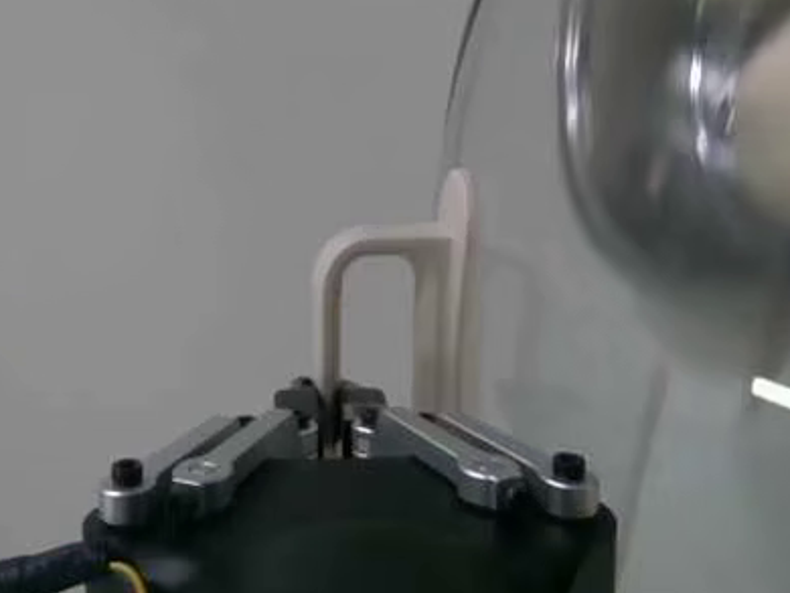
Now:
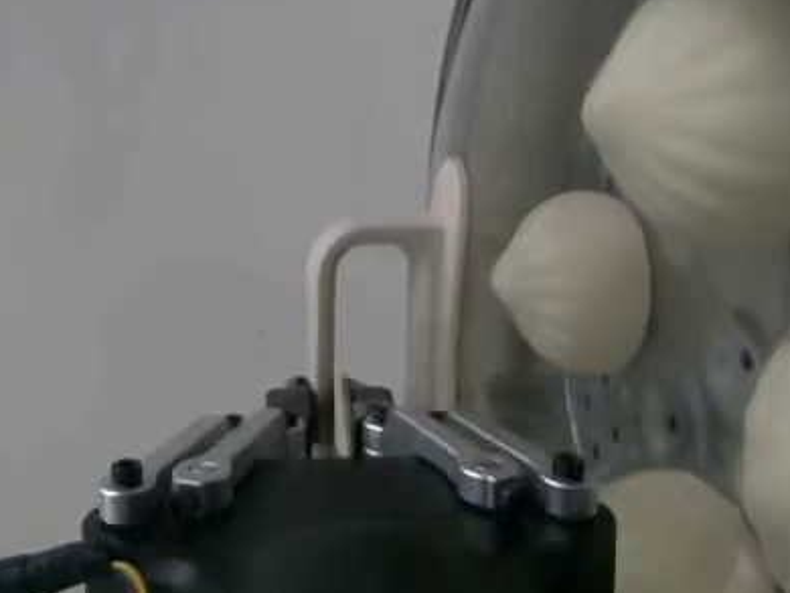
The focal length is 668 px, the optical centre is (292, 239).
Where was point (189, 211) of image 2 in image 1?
out of view
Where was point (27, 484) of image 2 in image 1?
[94, 198]
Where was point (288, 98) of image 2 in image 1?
out of view
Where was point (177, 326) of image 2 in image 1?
[264, 52]
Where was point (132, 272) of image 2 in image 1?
out of view
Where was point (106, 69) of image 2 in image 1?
out of view
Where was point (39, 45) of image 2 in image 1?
out of view
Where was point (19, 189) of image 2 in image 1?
out of view
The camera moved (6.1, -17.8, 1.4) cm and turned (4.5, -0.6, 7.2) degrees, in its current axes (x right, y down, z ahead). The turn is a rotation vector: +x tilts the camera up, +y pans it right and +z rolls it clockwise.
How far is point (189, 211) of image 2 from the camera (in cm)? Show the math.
Same point in image 1: out of view, so can't triangulate
Depth ≈ 53.6 cm
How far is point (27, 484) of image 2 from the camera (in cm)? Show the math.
Same point in image 1: (94, 198)
Lens distortion: small
With the camera's turn undone = (94, 198) rotated by (-4.5, 0.6, -7.2) degrees = (101, 275)
Parallax in y = 275 - 484 = -209 px
Pixels from centre = 275 - 239 = 36 px
Depth = (focal length · move down - pixels from centre · move ahead) / parallax = (668 · (-17.8) - 36 · 1.4) / (-209) = (-11890.4 - 50.4) / (-209) = -11940.8 / (-209) = 57.1 cm
